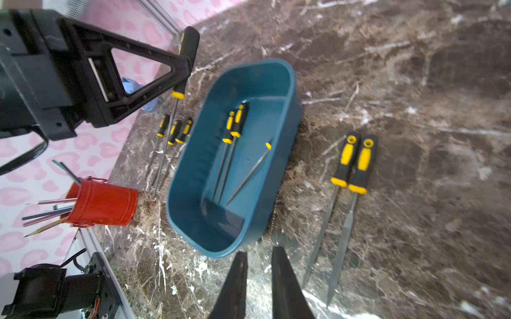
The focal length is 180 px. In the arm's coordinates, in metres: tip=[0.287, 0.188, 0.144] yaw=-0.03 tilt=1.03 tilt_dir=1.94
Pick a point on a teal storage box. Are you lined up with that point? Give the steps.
Teal storage box: at (219, 227)
Going straight down, the gripper lands at: (324, 258)
Offset right in the picture ≈ -0.152 m
Offset up in the picture ≈ 0.036 m
Picture right, in the arm's axes = (cos(yaw), sin(yaw)) = (cos(-0.03), sin(-0.03)) = (1.000, -0.030)
Picture up, in the arm's axes = (-sin(yaw), cos(yaw)) = (0.030, 1.000)
Move = offset right × picture right + offset up × picture up = -0.152 × (1.000, -0.030) + 0.036 × (0.030, 1.000) = (-0.151, 0.041) m
New position = tip + move = (0.287, 0.188) + (-0.151, 0.041) = (0.136, 0.229) m
Distance to move = √((-0.151)² + 0.041²) = 0.156 m
Lined up (within 0.02 m)? 0.156 ≥ 0.02, so no
